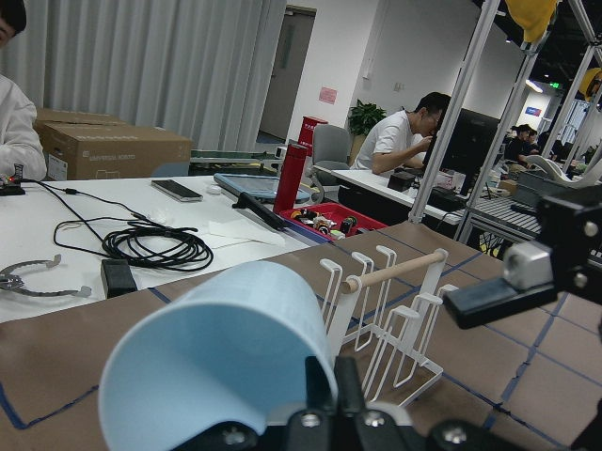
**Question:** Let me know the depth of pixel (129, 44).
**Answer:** Approximately 341.2cm

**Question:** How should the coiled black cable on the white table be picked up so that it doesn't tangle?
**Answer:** Grip the whole coil together and lift it gently, keeping any loose ends from snagging.

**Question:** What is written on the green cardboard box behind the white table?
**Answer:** The cardboard box behind the white table is brown, not green, and its printed lettering is hard to read.

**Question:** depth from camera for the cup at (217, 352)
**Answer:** Approximately 20.0cm

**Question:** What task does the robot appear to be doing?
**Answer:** Placing a cup on a rack

